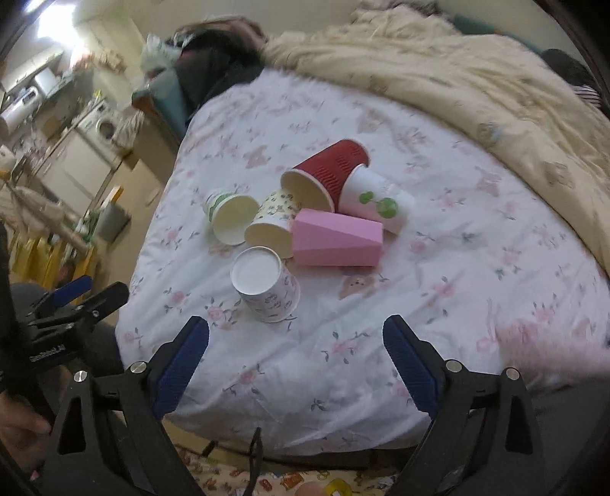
Set the gripper width for the pink carton: how wide is it?
about 5.7 cm

Give me the longest visible dimension of the pink carton.
about 9.5 cm

